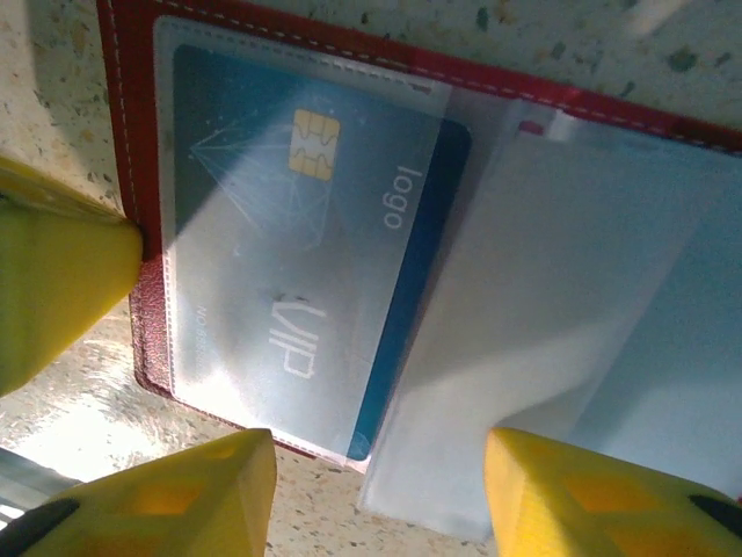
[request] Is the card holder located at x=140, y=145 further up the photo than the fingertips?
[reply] Yes
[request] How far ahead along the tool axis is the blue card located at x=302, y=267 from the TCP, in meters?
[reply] 0.019 meters
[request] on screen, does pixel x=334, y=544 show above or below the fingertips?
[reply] Below
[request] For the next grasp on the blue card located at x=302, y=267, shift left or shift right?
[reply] Left
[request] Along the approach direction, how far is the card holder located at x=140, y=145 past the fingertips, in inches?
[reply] 1.2 inches
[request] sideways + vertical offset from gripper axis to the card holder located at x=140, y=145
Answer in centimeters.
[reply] Left by 5.0 centimeters; up by 5.6 centimeters
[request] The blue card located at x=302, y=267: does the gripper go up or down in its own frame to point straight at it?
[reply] Up
